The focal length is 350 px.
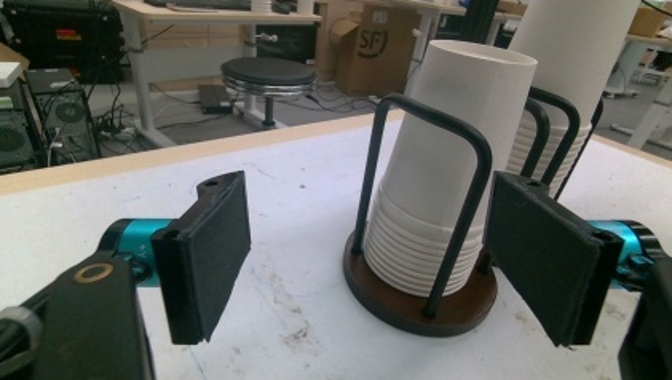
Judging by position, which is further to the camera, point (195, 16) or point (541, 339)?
point (195, 16)

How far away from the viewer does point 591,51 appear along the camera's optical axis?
200mm

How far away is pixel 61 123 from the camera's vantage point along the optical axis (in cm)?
129.9

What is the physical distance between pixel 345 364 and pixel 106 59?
2.59 metres

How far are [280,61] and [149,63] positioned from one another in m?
0.77

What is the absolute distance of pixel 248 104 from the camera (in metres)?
2.07

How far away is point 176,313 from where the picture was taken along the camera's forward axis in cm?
7.0

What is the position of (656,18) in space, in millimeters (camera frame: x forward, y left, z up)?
(2072, -1930, 1033)

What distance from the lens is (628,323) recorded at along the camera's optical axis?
237 mm

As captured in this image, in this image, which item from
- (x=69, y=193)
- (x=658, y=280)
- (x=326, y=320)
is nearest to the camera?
(x=658, y=280)

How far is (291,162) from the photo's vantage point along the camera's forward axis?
37.3 centimetres

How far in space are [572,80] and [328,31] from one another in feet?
9.18

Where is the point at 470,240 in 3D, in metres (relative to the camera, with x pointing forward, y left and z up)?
(0.205, -0.080, -0.030)

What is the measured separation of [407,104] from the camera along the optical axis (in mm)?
165

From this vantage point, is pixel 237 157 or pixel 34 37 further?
pixel 34 37

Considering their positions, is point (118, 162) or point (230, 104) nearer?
point (118, 162)

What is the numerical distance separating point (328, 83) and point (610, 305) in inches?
113.06

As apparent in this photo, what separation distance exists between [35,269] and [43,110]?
1403 millimetres

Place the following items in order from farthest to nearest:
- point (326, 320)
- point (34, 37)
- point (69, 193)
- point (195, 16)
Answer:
point (34, 37) > point (195, 16) > point (69, 193) > point (326, 320)

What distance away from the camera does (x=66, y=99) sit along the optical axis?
1278mm

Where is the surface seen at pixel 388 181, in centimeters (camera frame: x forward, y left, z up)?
(20.8, -3.2, 0.5)

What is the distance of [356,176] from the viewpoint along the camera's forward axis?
0.36 m
